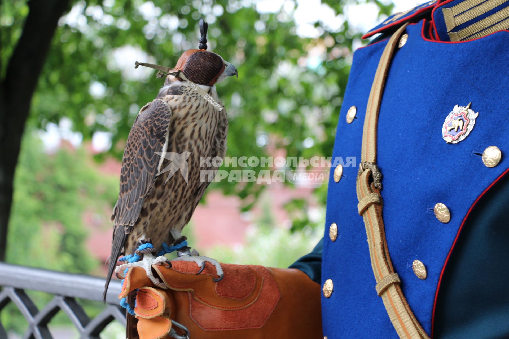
> For this image, determine the depth of the falcon seen at (170,159).
[1] 151 cm [2] 81 cm
2
